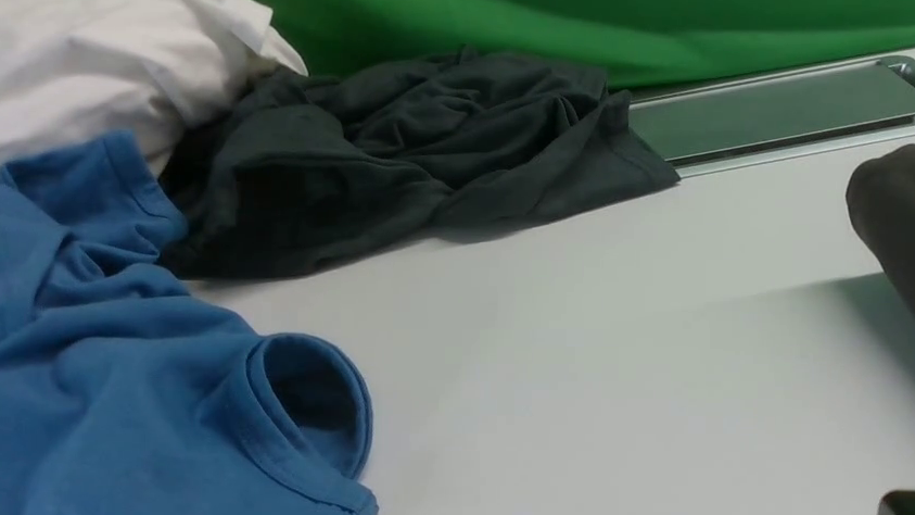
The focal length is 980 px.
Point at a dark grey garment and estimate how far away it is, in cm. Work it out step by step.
Position in the image: (466, 138)
Edge pixels: (172, 198), (629, 99)
Span in the image = √((629 - 172)² + (198 - 99)²) = 468 px
Real span ≈ 24.4 cm
Distance = focal length × real span / span in the image = 980 × 24.4 / 468 = 51.1 cm
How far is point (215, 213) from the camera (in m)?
0.46
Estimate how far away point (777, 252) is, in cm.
46.2
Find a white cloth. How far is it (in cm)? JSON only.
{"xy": [36, 62], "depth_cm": 46.1}
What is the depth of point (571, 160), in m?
0.51
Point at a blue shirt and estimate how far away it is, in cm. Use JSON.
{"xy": [142, 435], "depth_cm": 33.9}
